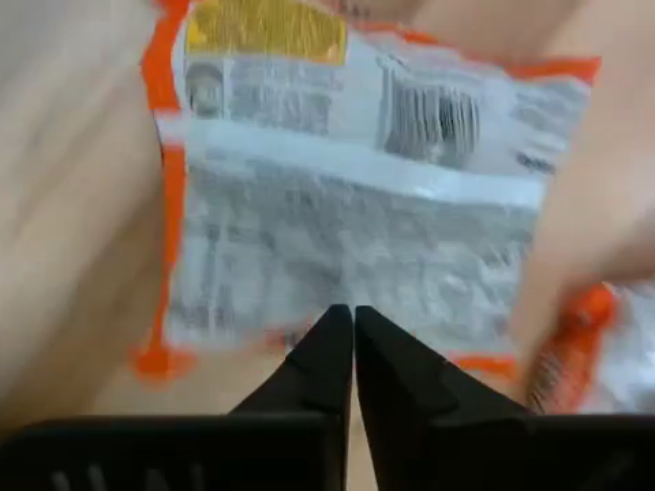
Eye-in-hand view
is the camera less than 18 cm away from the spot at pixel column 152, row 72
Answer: Yes
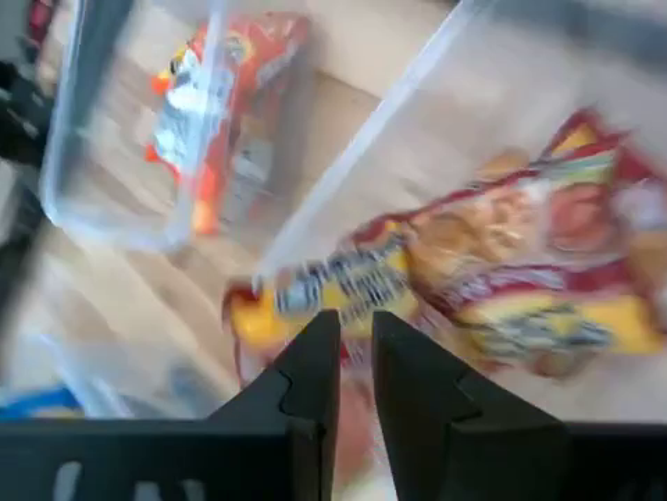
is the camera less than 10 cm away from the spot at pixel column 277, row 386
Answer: Yes
